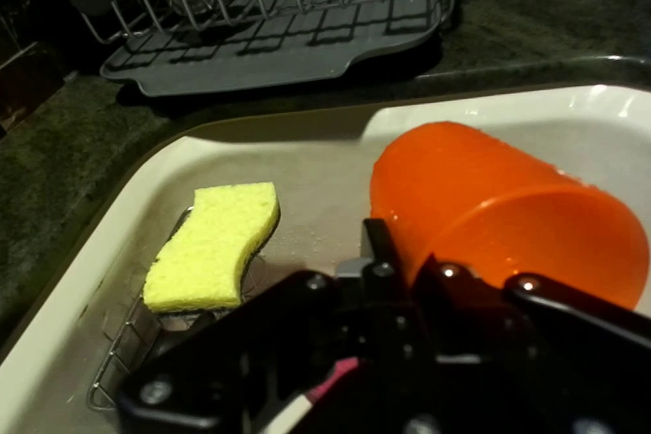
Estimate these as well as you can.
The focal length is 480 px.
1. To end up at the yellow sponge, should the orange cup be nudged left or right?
Left
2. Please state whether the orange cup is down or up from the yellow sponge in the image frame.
Up
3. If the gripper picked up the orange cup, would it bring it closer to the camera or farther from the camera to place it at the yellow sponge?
Farther
